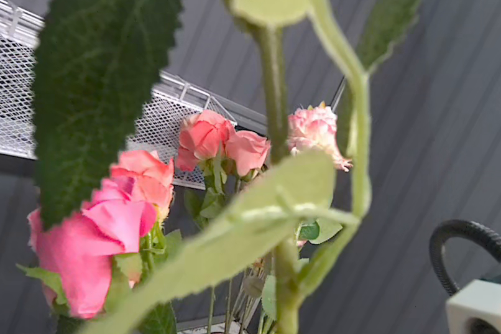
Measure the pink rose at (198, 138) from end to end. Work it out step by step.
True size ≈ 7.1 cm
Endpoints: (179, 149), (230, 121)
Size in the image = √((230 - 179)² + (149 - 121)²) = 58 px
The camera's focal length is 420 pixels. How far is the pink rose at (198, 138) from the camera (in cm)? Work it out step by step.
Distance from the camera = focal length × true size / size in the image = 420 × 7.1 / 58 = 51.4 cm
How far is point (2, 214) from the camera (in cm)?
57.3
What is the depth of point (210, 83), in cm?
71.0
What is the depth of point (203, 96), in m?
0.68
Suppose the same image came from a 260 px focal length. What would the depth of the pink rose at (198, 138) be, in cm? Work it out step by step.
Distance from the camera = focal length × true size / size in the image = 260 × 7.1 / 58 = 31.8 cm
